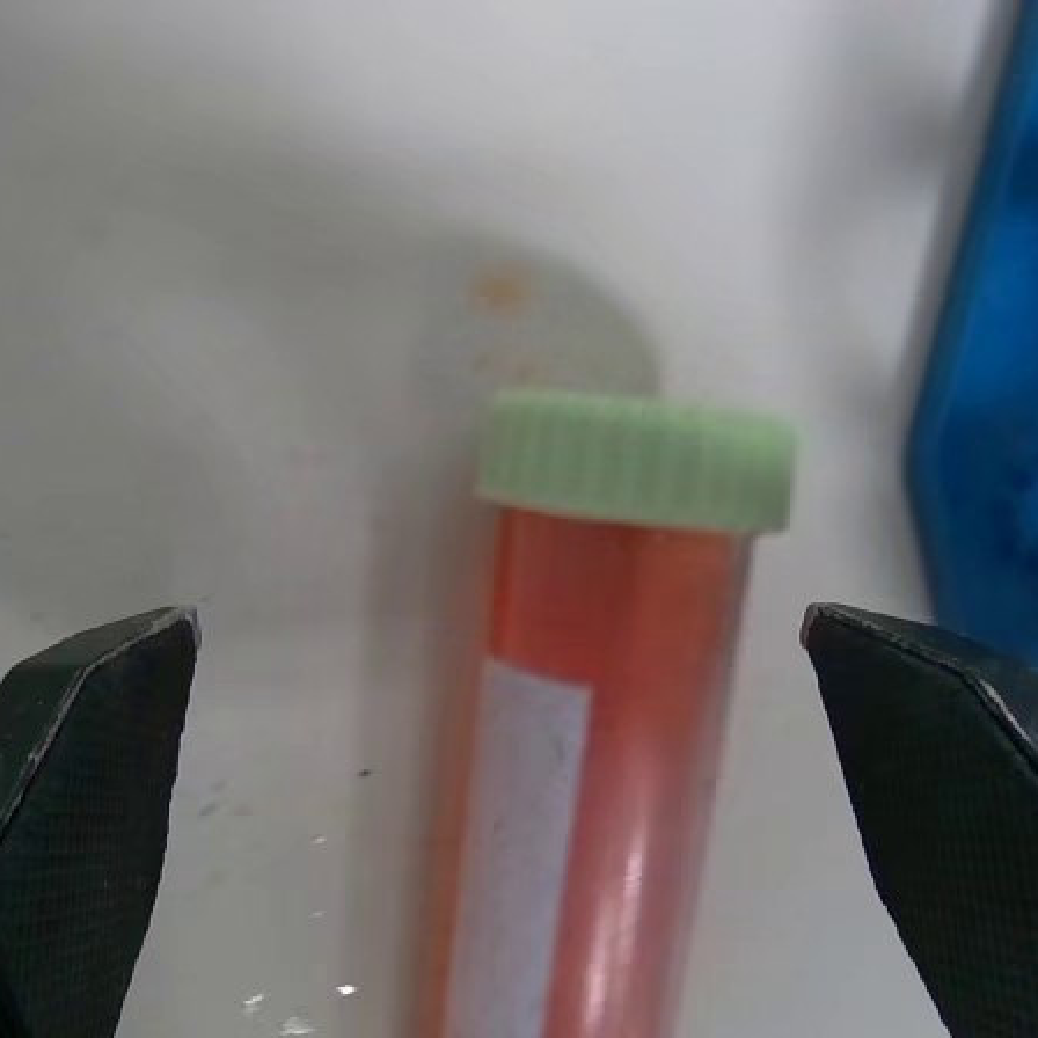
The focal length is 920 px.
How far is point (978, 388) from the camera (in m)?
0.128
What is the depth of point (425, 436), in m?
0.112
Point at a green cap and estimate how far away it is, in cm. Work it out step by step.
Location: (601, 457)
Opposite edges: (483, 442), (791, 478)
Span in the image = √((791 - 483)² + (478 - 442)²) = 310 px
Actual span ≈ 3.6 cm
Distance = focal length × actual span / span in the image = 920 × 3.6 / 310 = 10.7 cm
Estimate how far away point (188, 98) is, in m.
0.101
